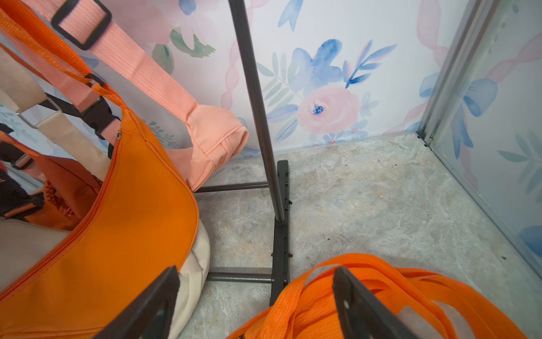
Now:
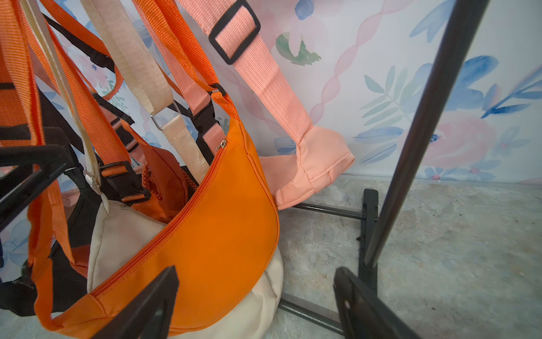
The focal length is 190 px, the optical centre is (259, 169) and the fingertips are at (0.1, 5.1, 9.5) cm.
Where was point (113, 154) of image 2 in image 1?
out of view
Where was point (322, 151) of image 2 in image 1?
[211, 126]
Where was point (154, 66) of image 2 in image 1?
[9, 60]
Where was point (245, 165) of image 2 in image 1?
[146, 152]
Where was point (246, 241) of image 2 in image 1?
[164, 226]
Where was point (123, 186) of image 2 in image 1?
[4, 198]
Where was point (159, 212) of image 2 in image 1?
[63, 221]
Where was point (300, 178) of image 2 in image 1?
[196, 153]
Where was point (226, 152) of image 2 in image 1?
[123, 143]
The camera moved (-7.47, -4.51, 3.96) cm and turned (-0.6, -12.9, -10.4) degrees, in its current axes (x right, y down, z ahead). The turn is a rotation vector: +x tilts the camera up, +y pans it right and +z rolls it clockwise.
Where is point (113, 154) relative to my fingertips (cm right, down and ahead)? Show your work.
Same point in image 1: out of view, so can't triangulate
Depth: about 24.8 cm
Right of the camera: about -19.0 cm
Down from the camera: about -1.8 cm
Offset = (right, down, depth) - fingertips = (-19.0, -1.8, 24.8) - (0.1, 5.1, 9.5) = (-19.1, -6.9, 15.3) cm
Is that point where the fingertips would close? no
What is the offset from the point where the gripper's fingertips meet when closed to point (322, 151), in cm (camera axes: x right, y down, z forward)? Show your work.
Same point in image 1: (211, 126)
Lens distortion: small
Without the rotation = (211, 126) rotated by (0.6, 12.9, 10.4) degrees = (263, 121)
Parallax in x = 263 - 322 = -59 px
Pixels from centre = 263 - 259 = 4 px
Depth = (focal length * move right - pixels from centre * move ahead) / parallax = (190 * (-7.47) - 4 * 3.96) / (-59) = (-1419.3 - 15.84) / (-59) = -1435.14 / (-59) = 24.3 cm
Right of the camera: about 8.1 cm
Down from the camera: about -2.1 cm
Offset = (right, down, depth) - fingertips = (8.1, -2.1, 24.3) - (0.1, 5.1, 9.5) = (8.0, -7.2, 14.8) cm
Is that point where the fingertips would close? no
